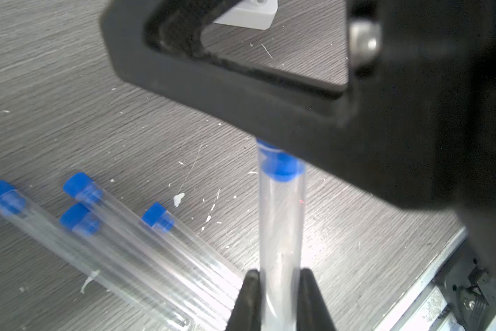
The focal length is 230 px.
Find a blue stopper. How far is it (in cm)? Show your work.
Pixel: (156, 216)
Endpoints: (147, 209), (170, 228)
Span in the image = √((170 - 147)² + (228 - 209)²) = 30 px
Actual span ≈ 2.2 cm
Distance = focal length × actual span / span in the image = 230 × 2.2 / 30 = 16.9 cm
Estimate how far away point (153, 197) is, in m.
0.184
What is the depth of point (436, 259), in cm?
25.4
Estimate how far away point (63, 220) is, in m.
0.161
